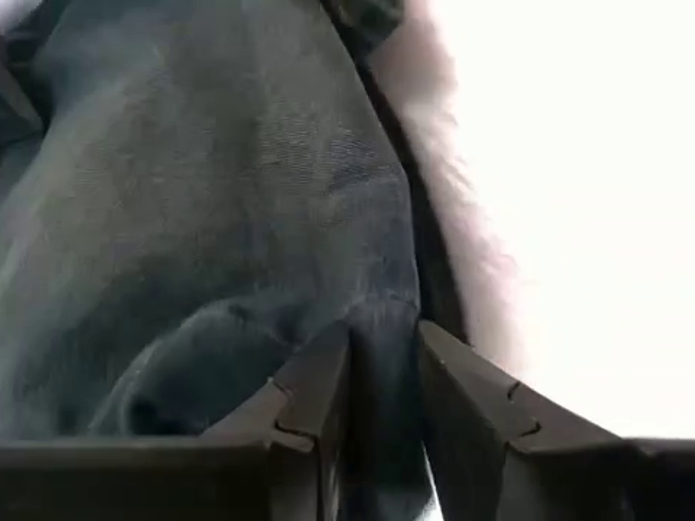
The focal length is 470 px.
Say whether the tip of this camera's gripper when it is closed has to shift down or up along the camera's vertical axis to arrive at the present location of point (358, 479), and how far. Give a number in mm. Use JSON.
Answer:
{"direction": "down", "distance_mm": 27}

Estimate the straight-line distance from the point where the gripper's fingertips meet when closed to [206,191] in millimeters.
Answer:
88

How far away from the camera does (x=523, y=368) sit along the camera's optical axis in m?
0.199

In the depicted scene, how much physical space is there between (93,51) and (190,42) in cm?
5.5

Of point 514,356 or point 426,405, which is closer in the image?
point 426,405

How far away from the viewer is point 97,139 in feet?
0.584

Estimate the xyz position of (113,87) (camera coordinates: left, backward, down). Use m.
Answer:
(0.095, -0.186, -0.070)

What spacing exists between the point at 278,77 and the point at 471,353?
11.8 cm

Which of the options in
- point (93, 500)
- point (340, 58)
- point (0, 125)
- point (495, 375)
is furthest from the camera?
point (0, 125)

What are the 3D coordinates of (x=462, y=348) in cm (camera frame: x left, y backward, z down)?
(-2.2, -8.9, 1.7)

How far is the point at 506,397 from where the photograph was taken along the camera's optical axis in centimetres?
6.9

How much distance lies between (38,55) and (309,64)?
14.2 cm

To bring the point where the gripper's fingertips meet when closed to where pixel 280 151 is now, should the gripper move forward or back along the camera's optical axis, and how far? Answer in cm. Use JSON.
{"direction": "forward", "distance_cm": 4.5}

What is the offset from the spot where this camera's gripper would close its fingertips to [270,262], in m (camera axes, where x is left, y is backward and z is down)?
(0.032, -0.038, -0.018)

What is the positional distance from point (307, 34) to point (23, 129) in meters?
0.151

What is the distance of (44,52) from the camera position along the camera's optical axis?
207 millimetres

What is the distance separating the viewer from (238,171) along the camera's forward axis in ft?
0.523

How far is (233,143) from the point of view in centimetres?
16.2

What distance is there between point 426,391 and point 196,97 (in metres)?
0.136

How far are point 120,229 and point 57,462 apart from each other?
0.148 metres

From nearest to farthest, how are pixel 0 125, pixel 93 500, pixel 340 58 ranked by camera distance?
pixel 93 500 < pixel 340 58 < pixel 0 125

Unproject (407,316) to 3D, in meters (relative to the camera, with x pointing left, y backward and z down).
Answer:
(-0.014, -0.107, 0.013)

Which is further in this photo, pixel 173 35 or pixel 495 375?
pixel 173 35

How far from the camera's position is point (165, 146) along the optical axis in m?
0.169

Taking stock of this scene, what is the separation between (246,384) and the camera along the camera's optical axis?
0.136 m

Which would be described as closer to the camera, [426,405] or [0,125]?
[426,405]

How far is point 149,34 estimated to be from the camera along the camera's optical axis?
0.605 feet
